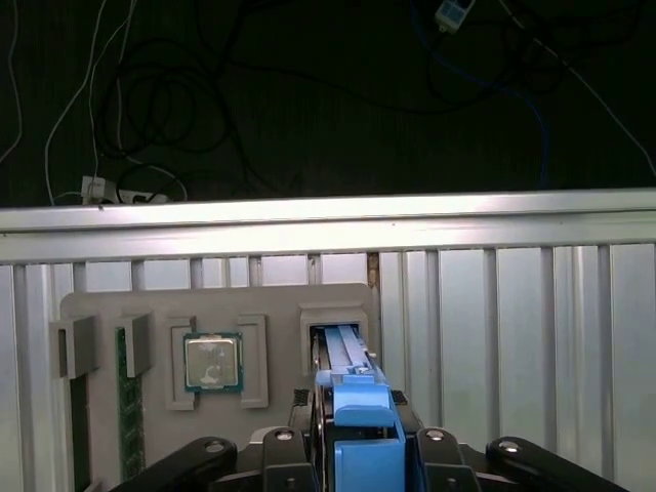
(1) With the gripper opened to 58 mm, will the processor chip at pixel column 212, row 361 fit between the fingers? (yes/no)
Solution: yes
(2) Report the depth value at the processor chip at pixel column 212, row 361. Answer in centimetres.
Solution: I'd estimate 25.2 cm.
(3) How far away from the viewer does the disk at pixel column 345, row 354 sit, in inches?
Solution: The camera is 7.0 in from the disk at pixel column 345, row 354.
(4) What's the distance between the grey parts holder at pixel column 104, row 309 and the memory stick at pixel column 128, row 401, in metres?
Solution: About 0.062 m apart.
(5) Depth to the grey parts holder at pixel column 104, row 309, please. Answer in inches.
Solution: 10.4 in.
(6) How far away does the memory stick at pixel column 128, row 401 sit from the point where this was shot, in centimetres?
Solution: About 24.7 cm.
